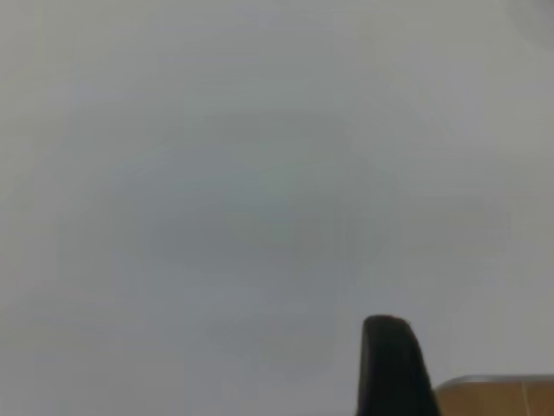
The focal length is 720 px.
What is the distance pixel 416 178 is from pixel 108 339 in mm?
244

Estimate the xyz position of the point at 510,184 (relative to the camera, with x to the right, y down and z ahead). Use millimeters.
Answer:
(168, -17, 524)

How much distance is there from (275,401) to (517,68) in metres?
0.318

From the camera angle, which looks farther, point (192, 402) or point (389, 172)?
point (389, 172)

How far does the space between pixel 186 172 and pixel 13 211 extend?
0.409 ft

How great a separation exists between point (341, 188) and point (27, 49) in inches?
10.70

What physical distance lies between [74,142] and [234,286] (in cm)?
16.6

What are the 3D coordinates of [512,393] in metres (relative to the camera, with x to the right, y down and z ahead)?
(0.460, 0.363, 1.426)

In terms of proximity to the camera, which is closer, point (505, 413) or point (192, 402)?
point (192, 402)

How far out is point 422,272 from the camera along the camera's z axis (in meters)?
0.495

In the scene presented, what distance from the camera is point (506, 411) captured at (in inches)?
55.59

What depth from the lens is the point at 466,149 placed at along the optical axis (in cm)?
53.5

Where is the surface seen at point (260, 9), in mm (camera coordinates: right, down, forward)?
(-13, -162, 587)

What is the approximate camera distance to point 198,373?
46.4cm

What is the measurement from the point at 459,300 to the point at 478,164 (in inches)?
4.19

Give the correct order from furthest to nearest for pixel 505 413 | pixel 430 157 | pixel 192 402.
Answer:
pixel 505 413 → pixel 430 157 → pixel 192 402

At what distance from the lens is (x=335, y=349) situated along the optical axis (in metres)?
0.111

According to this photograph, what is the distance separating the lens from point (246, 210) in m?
0.512

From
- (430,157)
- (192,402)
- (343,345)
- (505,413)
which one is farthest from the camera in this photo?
(505,413)

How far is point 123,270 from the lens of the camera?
1.614 ft

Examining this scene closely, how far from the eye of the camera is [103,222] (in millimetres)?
507

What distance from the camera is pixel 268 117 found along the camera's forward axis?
0.545m

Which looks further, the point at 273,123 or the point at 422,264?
the point at 273,123
